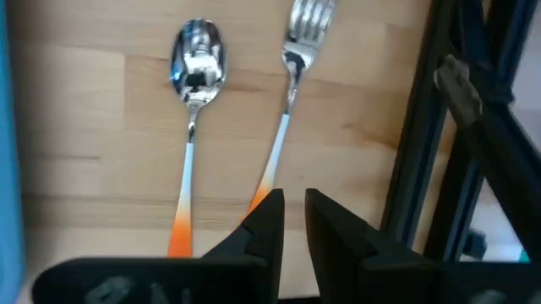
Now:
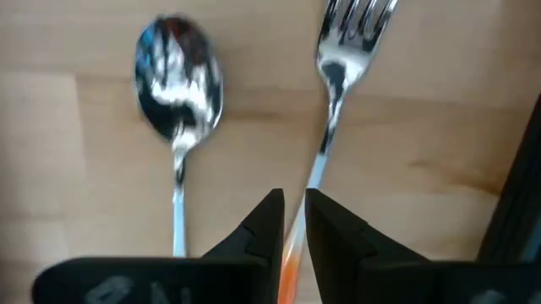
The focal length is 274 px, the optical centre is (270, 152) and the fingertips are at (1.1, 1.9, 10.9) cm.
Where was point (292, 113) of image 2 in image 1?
[267, 88]
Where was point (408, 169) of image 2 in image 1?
[341, 129]
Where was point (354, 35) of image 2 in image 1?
[307, 39]
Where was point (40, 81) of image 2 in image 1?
[101, 57]
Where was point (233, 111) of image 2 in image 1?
[229, 84]
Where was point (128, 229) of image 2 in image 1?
[149, 169]
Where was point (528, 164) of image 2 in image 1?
[409, 127]
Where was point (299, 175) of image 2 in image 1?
[270, 130]
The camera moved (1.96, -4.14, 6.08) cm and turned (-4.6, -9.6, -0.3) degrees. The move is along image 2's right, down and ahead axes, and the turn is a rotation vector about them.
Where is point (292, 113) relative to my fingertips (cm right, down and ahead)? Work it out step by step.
In image 1: (267, 88)
Lens distortion: small
With the camera's turn undone = (267, 88) rotated by (4.6, 9.6, 0.3) degrees = (314, 63)
Disparity in y = 63 − 113 = -50 px
Pixels from centre = 63 − 152 = -89 px
Depth = (focal length × move down − pixels from centre × move ahead) / disparity = (274 × (-4.14) − (-89) × 6.08) / (-50) = (-1134.36 − (-541.12)) / (-50) = -593.24 / (-50) = 11.9 cm
Right of the camera = (x − centre x) × depth / focal length = (292 − 270) × 11.9 / 274 = 1.0 cm
Down from the camera = (y − centre y) × depth / focal length = (113 − 152) × 11.9 / 274 = -1.7 cm
Offset = (right, down, depth) − fingertips = (1.0, -1.7, 11.9) − (1.1, 1.9, 10.9) = (-0.1, -3.6, 1.0) cm
If I closed now, would that point be between the fingertips? no
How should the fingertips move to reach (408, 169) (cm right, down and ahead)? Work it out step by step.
In image 1: (341, 129)
Lens distortion: small
With the camera's turn undone = (341, 129) rotated by (4.6, 9.6, 0.3) degrees = (394, 105)
Disparity in y = 105 − 169 = -64 px
Pixels from centre = 105 − 152 = -47 px
Depth = (focal length × move down − pixels from centre × move ahead) / disparity = (274 × (-4.14) − (-47) × 6.08) / (-64) = (-1134.36 − (-285.76)) / (-64) = -848.6 / (-64) = 13.3 cm
Right of the camera = (x − centre x) × depth / focal length = (408 − 270) × 13.3 / 274 = 6.7 cm
Down from the camera = (y − centre y) × depth / focal length = (169 − 152) × 13.3 / 274 = 0.8 cm
Offset = (right, down, depth) − fingertips = (6.7, 0.8, 13.3) − (1.1, 1.9, 10.9) = (5.6, -1.1, 2.4) cm
If I closed now, would that point be between the fingertips? no
